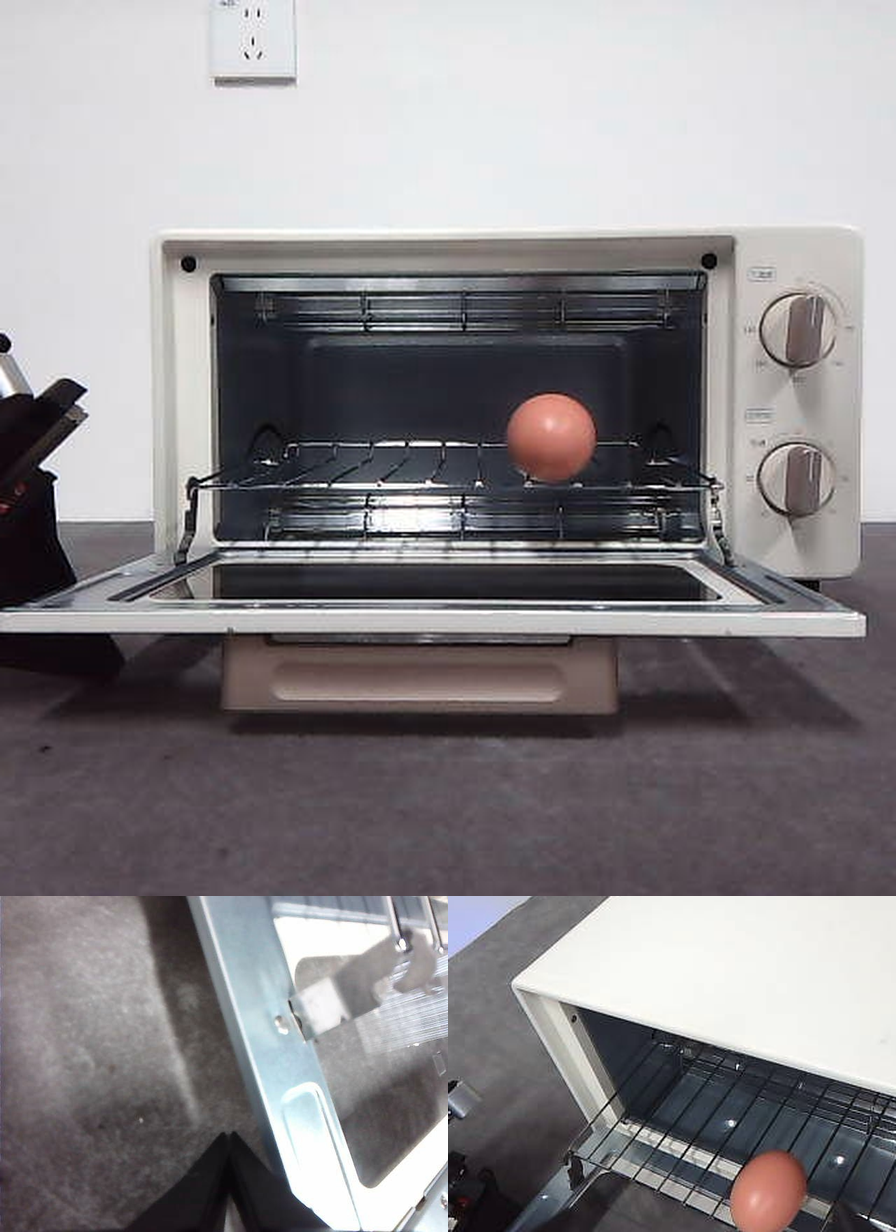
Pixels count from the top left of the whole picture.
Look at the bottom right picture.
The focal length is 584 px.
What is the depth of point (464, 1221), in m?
0.449
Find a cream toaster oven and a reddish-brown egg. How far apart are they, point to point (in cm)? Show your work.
Cream toaster oven: pixel (823, 944), depth: about 35.9 cm
Reddish-brown egg: pixel (769, 1193), depth: about 37.5 cm
Gap in the image plane: about 15.9 cm
Depth gap = 37.5 - 35.9 = 1.6 cm
Straight-line distance = sqrt(gap in the image plane^2 + depth gap^2) = sqrt(15.9^2 + 1.6^2) = 16.0 cm
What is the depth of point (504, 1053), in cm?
68.6
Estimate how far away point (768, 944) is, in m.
0.371
